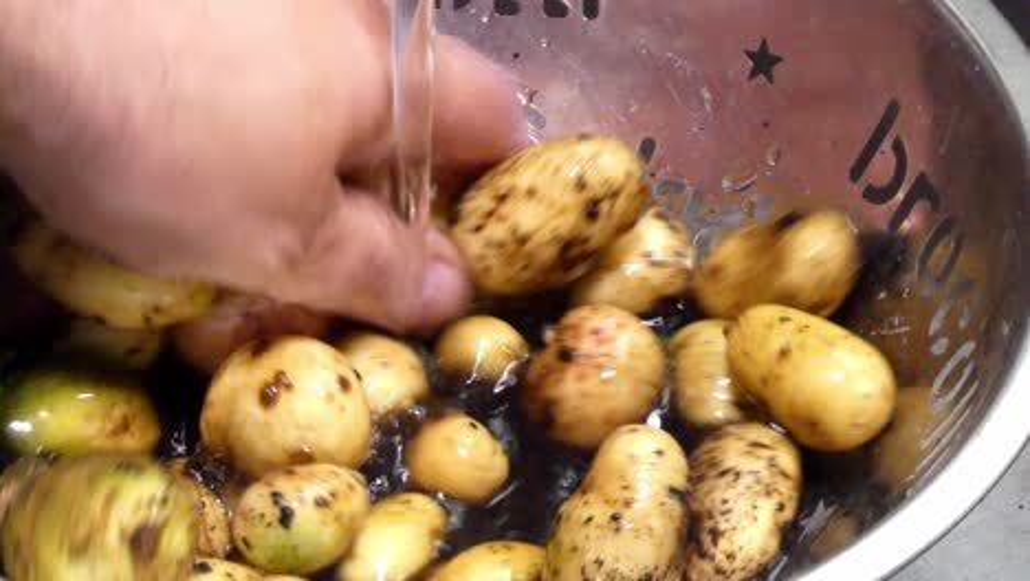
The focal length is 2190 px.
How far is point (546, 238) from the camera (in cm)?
60.1
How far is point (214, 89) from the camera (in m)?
0.522
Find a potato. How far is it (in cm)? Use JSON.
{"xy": [104, 282], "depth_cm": 57.1}
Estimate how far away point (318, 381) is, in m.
0.567
